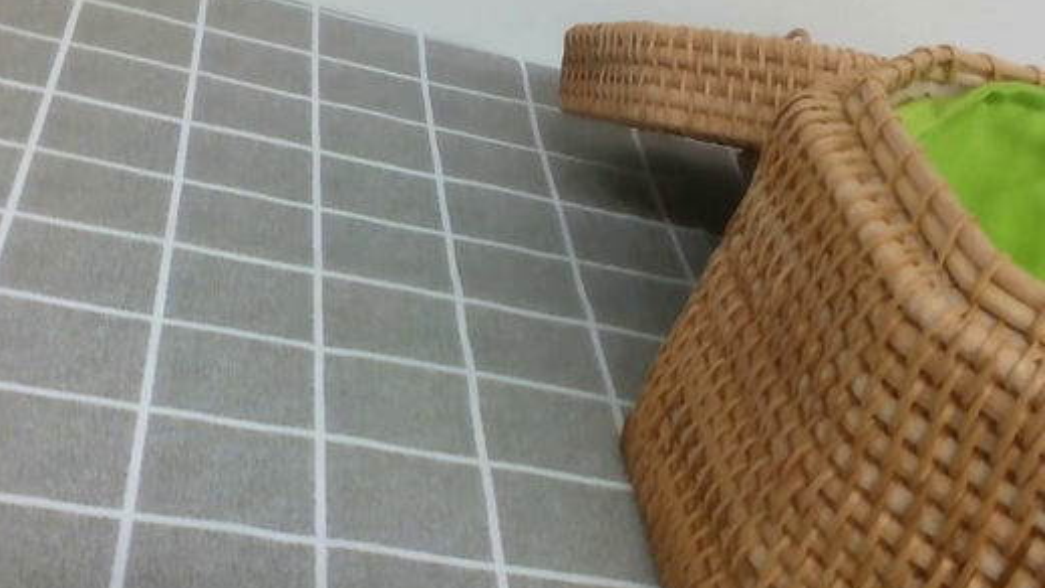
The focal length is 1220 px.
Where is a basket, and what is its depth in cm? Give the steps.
Location: (711, 85)
Endpoints: (715, 142), (721, 31)
Span in the image = √((721 - 715)² + (142 - 31)²) = 111 px
True span ≈ 4.6 cm
Distance = focal length × true span / span in the image = 1220 × 4.6 / 111 = 50.6 cm
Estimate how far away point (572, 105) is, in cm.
58.2
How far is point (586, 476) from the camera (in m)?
0.45
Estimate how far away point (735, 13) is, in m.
0.70
